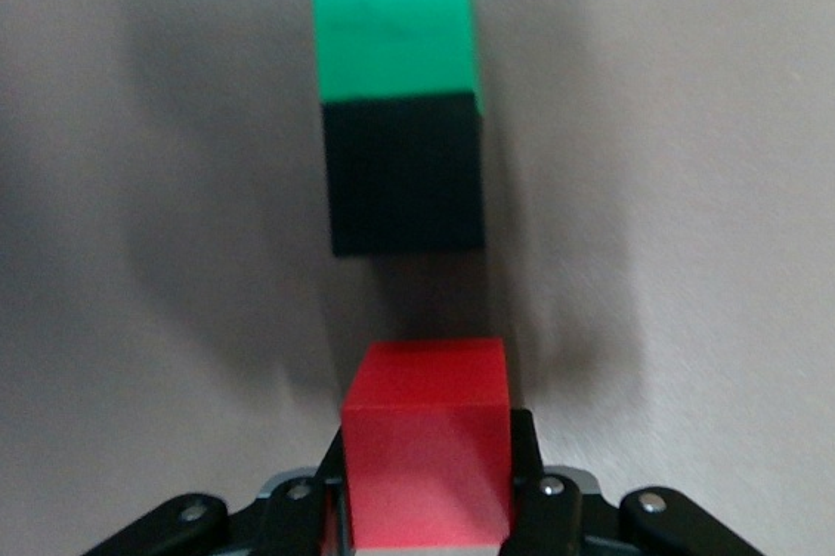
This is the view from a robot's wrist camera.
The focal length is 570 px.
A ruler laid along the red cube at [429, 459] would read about 5.0 cm.
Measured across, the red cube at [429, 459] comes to 3.5 cm.
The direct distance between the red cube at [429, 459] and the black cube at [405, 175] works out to 6.1 cm.
